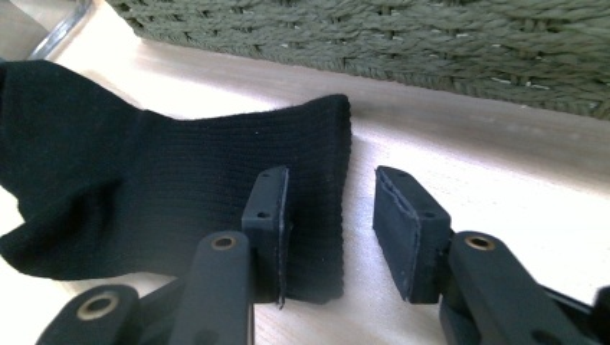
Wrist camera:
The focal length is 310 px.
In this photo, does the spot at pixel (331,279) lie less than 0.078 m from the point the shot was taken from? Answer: no
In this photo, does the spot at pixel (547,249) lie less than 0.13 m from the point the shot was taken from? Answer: yes
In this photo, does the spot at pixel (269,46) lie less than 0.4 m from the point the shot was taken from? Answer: yes
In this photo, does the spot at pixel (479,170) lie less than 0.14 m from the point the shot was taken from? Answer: yes
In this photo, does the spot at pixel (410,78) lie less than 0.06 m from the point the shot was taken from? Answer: no
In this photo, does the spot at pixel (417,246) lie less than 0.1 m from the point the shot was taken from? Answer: yes
